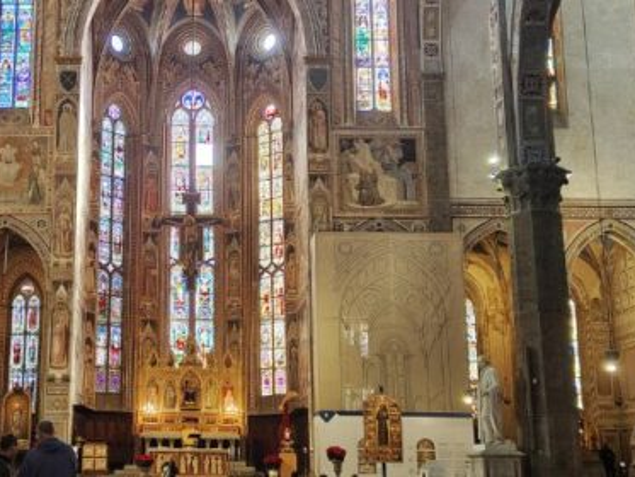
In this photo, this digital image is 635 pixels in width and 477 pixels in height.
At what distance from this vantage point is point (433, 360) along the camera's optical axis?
2662 centimetres

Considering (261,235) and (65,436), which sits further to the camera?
(261,235)

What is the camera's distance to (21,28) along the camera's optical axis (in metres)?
29.7

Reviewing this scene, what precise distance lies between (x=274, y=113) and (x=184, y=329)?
25.6ft

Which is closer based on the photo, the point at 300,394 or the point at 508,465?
the point at 508,465

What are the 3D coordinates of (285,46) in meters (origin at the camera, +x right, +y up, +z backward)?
(-1.04, 6.07, -34.46)

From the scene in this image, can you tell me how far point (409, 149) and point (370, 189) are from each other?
1.47 metres

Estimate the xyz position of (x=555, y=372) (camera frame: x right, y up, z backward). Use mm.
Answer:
(3770, -2132, -17805)

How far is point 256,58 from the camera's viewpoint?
122 ft

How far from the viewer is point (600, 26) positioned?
29.5m

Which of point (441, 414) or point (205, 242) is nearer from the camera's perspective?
point (441, 414)

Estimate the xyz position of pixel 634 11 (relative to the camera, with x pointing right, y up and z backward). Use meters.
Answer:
(8.28, 5.99, -29.62)

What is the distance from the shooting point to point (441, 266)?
27.3 m

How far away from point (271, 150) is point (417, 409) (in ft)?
41.1

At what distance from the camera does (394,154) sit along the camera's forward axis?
93.7 feet

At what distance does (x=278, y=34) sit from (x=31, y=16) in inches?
343

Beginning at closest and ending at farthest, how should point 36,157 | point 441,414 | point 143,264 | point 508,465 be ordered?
point 508,465, point 441,414, point 36,157, point 143,264

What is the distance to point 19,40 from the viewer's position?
29.6 metres

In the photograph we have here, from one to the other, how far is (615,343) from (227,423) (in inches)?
462

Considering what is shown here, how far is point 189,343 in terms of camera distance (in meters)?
34.7

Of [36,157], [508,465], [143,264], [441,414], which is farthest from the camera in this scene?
[143,264]

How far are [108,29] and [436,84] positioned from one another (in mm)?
12040

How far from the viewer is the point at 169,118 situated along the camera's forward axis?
36.9m
